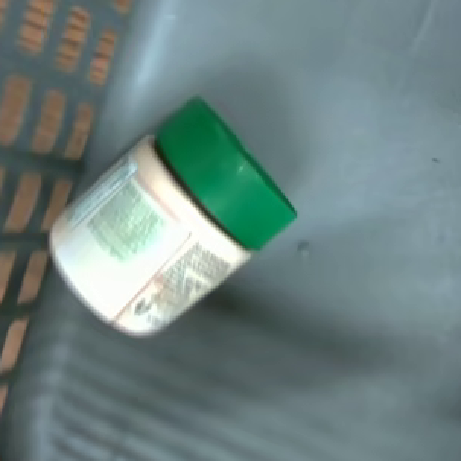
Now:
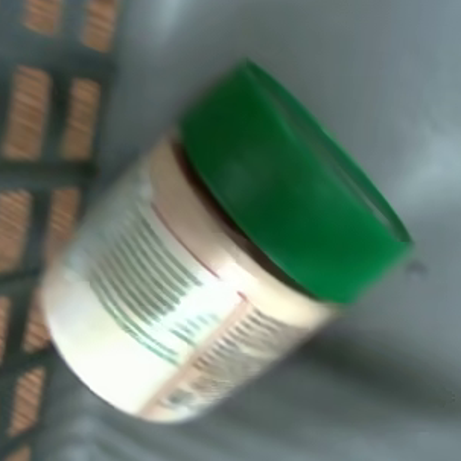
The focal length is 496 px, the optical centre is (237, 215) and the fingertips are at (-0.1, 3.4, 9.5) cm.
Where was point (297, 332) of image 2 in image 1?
[224, 267]
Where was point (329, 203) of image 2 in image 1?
[249, 181]
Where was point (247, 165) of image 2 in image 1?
[198, 155]
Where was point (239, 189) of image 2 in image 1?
[193, 169]
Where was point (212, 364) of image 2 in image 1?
[168, 280]
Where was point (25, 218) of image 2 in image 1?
[36, 196]
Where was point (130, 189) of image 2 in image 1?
[120, 169]
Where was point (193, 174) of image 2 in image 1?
[163, 159]
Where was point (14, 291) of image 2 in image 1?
[20, 249]
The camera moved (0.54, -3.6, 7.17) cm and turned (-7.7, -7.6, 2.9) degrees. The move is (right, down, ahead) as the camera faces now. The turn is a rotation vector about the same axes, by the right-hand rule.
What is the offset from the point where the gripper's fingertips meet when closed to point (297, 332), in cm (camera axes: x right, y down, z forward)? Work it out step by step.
In image 1: (224, 267)
Lens distortion: small
With the camera's turn undone = (224, 267) rotated by (7.7, 7.6, -2.9) degrees = (291, 199)
Shift in y = 199 - 332 = -133 px
Pixels from centre = 199 - 215 = -16 px
Depth = (focal length * move down - pixels from centre * move ahead) / shift = (496 * (-3.6) - (-16) * 7.17) / (-133) = (-1785.6 - (-114.72)) / (-133) = -1670.88 / (-133) = 12.6 cm
Right of the camera = (x - centre x) * depth / focal length = (297 - 237) * 12.6 / 496 = 1.5 cm
Down from the camera = (y - centre y) * depth / focal length = (332 - 215) * 12.6 / 496 = 3.0 cm
Offset = (right, down, depth) - fingertips = (1.5, 3.0, 12.6) - (-0.1, 3.4, 9.5) = (1.6, -0.4, 3.1) cm
Between the fingers? no
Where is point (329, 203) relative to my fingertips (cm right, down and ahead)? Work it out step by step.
In image 1: (249, 181)
Lens distortion: small
With the camera's turn undone = (249, 181) rotated by (7.7, 7.6, -2.9) degrees = (313, 110)
Shift in y = 110 - 203 = -93 px
Pixels from centre = 110 - 215 = -105 px
Depth = (focal length * move down - pixels from centre * move ahead) / shift = (496 * (-3.6) - (-105) * 7.17) / (-93) = (-1785.6 - (-752.85)) / (-93) = -1032.75 / (-93) = 11.1 cm
Right of the camera = (x - centre x) * depth / focal length = (329 - 237) * 11.1 / 496 = 2.1 cm
Down from the camera = (y - centre y) * depth / focal length = (203 - 215) * 11.1 / 496 = -0.3 cm
Offset = (right, down, depth) - fingertips = (2.1, -0.3, 11.1) - (-0.1, 3.4, 9.5) = (2.2, -3.7, 1.6) cm
Between the fingers? no
